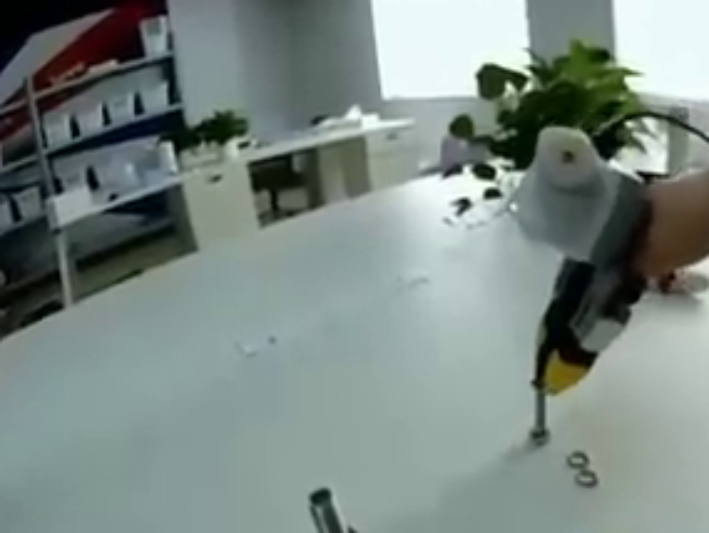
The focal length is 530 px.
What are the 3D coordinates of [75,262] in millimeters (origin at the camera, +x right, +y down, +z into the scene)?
(-2859, -161, 4885)

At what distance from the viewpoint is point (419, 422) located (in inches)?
18.35

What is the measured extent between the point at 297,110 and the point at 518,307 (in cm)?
562.2

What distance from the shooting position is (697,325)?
531 millimetres

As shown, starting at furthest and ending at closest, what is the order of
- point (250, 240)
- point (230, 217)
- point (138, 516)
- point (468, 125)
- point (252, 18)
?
1. point (252, 18)
2. point (230, 217)
3. point (250, 240)
4. point (468, 125)
5. point (138, 516)

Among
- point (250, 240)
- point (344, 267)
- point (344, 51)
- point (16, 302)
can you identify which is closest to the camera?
point (344, 267)

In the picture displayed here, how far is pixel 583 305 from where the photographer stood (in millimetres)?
335

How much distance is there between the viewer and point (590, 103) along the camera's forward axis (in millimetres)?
919

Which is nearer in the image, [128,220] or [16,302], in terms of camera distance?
[16,302]

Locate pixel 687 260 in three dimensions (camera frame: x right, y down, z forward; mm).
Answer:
(206, -12, 284)

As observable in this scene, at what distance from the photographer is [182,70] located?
17.027ft

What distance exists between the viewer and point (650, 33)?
2.308 m

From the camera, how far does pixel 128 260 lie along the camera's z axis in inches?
179.22

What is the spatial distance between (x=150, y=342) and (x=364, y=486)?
19.53 inches

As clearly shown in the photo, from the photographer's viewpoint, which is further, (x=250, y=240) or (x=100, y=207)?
(x=100, y=207)

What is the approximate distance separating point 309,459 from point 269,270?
1.820 feet

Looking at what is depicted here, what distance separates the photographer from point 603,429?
403 mm

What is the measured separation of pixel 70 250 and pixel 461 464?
17.601ft

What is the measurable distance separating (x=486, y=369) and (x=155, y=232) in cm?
526.7

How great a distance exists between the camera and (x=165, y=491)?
17.19 inches

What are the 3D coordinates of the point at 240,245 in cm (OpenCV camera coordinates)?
(-25.8, -5.3, 117.5)

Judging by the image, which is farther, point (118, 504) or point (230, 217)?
point (230, 217)
